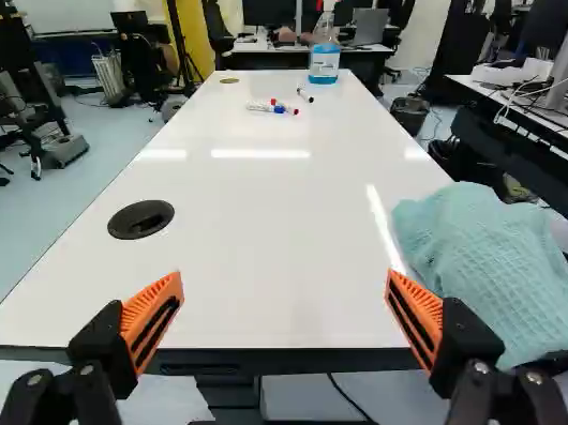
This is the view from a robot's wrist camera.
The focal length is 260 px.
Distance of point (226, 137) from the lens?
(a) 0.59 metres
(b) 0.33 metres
a
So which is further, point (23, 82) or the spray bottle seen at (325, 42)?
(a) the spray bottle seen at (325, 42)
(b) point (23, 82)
b
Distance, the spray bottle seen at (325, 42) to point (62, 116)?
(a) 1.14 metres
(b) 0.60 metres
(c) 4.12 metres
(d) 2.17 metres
d
